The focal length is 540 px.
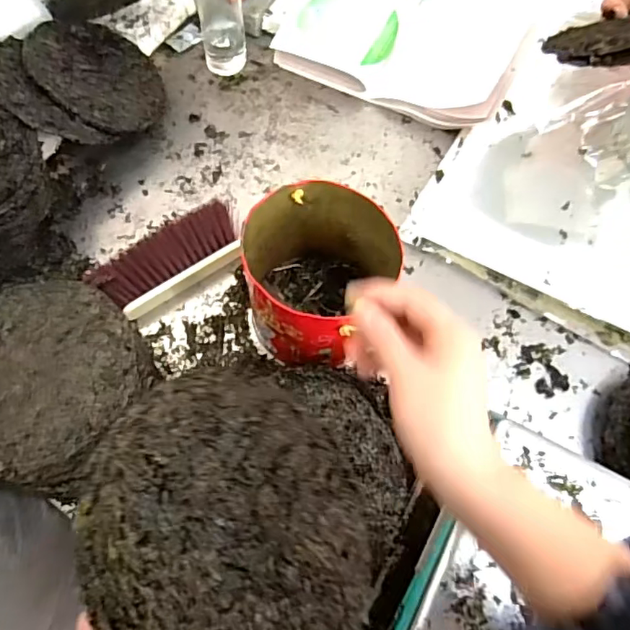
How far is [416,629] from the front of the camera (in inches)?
18.04

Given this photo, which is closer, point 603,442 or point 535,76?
point 603,442

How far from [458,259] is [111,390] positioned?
0.496 meters

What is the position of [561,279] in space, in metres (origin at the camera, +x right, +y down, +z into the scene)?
(0.323, -0.048, 0.743)

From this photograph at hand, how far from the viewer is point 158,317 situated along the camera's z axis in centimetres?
71.7

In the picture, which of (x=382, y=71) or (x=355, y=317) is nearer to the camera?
(x=355, y=317)

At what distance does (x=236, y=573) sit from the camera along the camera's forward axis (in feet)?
1.042

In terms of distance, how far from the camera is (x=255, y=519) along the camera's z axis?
343 millimetres

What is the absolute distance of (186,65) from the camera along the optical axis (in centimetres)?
87.9

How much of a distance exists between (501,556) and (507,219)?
58.7cm

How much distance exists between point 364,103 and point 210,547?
0.739 meters

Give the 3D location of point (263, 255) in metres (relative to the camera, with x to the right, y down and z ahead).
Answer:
(-0.067, -0.077, 0.690)

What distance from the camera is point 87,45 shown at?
77.5cm

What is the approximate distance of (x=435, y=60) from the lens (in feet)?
2.830

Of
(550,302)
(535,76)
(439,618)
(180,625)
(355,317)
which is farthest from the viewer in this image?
(535,76)

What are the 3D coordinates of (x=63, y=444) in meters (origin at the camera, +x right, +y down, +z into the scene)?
(-0.232, 0.119, 0.483)

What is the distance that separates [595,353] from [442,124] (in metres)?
0.395

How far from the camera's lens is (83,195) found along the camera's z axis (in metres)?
0.772

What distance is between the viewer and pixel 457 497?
30.3 centimetres

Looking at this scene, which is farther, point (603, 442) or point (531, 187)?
point (531, 187)

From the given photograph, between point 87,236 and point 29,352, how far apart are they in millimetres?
277

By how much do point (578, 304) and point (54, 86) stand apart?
0.763 m

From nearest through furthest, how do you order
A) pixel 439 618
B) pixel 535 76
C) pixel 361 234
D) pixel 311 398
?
pixel 439 618
pixel 311 398
pixel 361 234
pixel 535 76
